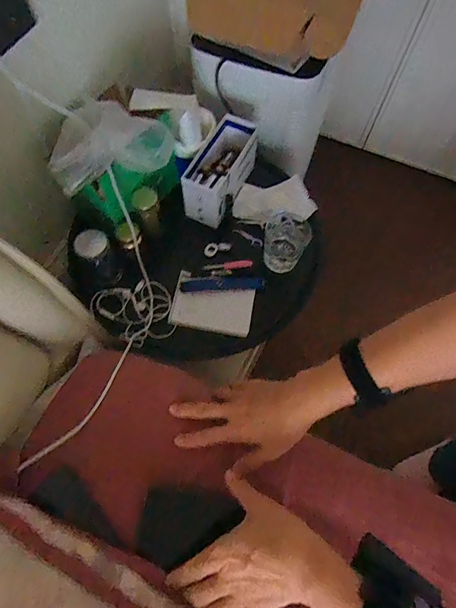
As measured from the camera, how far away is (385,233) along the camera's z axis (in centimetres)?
180.3

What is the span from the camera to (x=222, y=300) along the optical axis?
2.348ft

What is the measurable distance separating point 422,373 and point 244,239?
49.8 cm

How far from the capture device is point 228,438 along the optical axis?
43.9 centimetres

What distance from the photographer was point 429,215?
1623 millimetres

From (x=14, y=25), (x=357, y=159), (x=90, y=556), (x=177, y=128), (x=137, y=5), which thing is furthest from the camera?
(x=357, y=159)

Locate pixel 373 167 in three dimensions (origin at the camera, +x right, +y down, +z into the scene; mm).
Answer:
(604, -566, 1551)

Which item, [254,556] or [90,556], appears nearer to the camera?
[254,556]

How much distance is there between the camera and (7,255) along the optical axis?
0.435 metres

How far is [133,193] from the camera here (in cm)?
67.4

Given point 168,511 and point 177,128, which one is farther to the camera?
point 177,128

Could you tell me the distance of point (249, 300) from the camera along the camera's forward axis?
71.5 centimetres

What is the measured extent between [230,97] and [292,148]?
0.203 m

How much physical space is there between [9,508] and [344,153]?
155.4 centimetres

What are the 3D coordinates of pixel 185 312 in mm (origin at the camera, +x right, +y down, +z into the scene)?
(-81, 17, 705)

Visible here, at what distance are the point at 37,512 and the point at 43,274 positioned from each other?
0.274m

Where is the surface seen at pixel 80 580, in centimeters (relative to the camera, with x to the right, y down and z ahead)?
(-14.2, 26.6, 35.9)

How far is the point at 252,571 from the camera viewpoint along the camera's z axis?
1.118 feet

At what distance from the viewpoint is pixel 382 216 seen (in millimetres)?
1737

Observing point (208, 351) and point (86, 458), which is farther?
point (208, 351)

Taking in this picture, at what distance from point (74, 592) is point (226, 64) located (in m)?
0.885

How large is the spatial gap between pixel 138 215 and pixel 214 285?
0.630 ft

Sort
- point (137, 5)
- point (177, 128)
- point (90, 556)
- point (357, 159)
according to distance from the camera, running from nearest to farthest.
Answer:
point (90, 556), point (177, 128), point (137, 5), point (357, 159)
